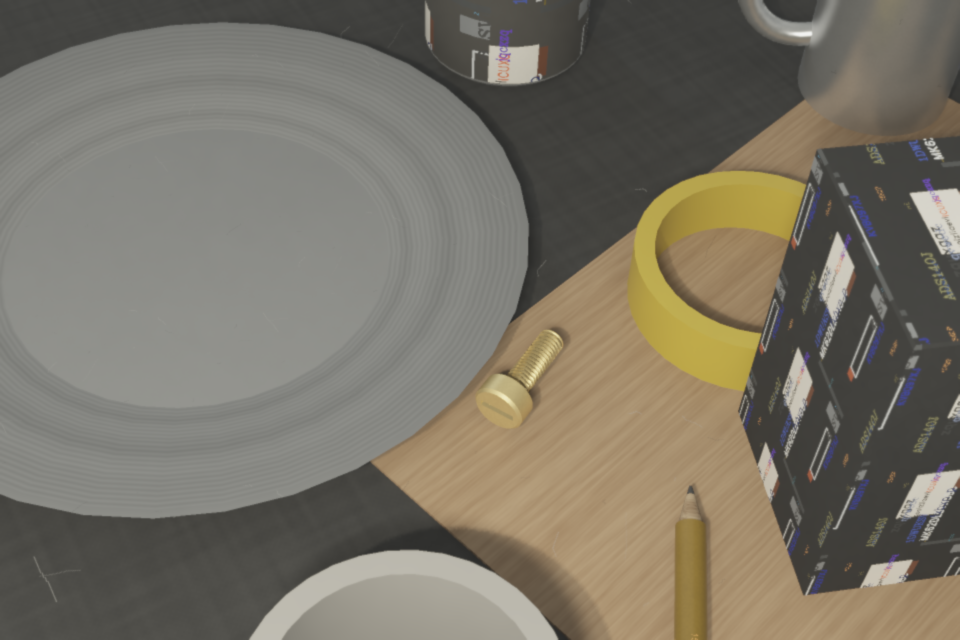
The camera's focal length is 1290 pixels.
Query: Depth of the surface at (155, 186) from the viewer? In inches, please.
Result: 20.5
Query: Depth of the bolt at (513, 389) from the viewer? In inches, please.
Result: 17.4
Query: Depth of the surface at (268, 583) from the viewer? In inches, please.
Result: 16.3
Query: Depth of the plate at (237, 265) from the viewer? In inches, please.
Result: 19.5
